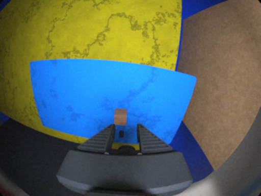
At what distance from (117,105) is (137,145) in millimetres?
231

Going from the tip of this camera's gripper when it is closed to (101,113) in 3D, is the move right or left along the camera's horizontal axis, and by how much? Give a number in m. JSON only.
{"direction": "left", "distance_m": 0.100}

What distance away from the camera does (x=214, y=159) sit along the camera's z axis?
1.079 feet

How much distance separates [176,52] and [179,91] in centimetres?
13.7

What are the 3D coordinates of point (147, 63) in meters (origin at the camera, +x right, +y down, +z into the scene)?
(0.051, -0.106, 0.293)

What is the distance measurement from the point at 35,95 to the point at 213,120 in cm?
93.4

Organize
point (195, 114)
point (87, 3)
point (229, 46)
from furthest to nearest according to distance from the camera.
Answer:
point (195, 114), point (229, 46), point (87, 3)

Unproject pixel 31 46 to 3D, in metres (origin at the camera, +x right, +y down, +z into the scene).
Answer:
(-0.414, -0.215, 0.231)

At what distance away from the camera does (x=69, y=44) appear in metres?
0.255

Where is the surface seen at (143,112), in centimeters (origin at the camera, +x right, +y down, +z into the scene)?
(4.8, 5.3, 36.2)

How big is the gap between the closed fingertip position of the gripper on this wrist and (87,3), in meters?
0.379

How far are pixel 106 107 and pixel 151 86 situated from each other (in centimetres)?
17.2

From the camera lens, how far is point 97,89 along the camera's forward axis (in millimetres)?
322

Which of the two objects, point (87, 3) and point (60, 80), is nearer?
point (87, 3)

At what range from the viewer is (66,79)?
0.301 m

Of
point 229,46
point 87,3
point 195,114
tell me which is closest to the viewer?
point 87,3

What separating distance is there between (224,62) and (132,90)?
52.2 cm

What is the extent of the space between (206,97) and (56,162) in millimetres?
1154

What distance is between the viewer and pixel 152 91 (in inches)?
12.96

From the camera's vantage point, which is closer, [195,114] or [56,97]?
[56,97]

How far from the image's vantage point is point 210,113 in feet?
1.487

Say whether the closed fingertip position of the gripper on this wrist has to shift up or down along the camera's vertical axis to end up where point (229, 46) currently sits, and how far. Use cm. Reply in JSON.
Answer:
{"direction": "up", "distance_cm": 31.5}

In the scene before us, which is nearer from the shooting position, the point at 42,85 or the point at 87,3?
the point at 87,3

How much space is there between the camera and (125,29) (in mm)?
248

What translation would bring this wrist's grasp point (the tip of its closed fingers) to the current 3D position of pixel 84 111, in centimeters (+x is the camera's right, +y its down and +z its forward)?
(-17.0, 0.3, 19.9)

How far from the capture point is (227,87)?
33.4 centimetres

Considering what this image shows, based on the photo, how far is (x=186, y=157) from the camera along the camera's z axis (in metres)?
1.601
